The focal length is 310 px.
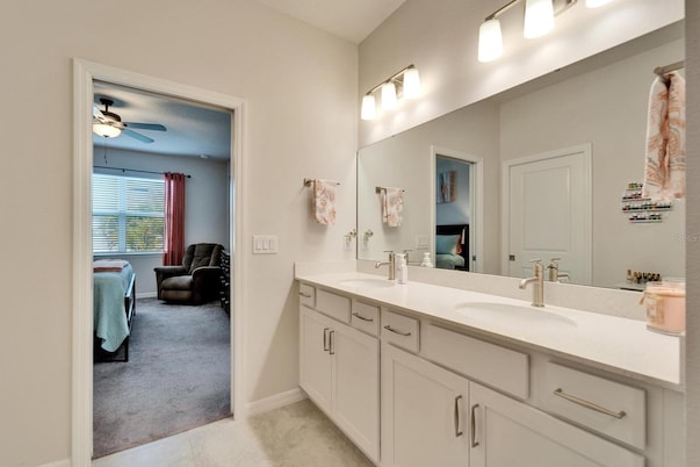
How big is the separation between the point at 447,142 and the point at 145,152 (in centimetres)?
576

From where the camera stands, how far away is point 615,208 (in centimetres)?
114

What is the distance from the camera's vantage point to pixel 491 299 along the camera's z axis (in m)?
1.44

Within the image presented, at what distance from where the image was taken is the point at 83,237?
153 centimetres

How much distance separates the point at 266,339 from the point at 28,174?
4.95 ft

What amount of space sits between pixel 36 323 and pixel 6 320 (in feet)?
0.34

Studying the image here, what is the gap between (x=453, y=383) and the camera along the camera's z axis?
1.06 m

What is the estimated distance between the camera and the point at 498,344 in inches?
36.8

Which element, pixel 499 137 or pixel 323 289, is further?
pixel 323 289

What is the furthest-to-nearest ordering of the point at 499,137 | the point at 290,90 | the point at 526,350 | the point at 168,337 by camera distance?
1. the point at 168,337
2. the point at 290,90
3. the point at 499,137
4. the point at 526,350

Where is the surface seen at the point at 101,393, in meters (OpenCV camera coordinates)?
(-1.80, 1.15, 2.19)

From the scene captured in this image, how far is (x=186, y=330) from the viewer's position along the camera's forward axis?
12.0ft

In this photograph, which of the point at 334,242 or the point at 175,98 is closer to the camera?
the point at 175,98

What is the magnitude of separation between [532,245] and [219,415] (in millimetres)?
2070

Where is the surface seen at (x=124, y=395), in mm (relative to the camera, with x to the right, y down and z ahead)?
(-1611, 1157, 2163)

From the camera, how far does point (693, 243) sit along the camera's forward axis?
40 centimetres

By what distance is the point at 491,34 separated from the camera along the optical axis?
1480 mm

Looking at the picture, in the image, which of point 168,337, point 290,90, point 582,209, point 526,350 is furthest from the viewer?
point 168,337

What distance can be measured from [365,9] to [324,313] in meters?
2.03

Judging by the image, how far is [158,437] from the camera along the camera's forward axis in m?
1.74

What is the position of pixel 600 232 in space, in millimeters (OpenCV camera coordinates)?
(939, -2, 1178)

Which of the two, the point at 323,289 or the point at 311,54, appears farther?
the point at 311,54

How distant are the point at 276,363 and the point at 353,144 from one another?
1719 millimetres
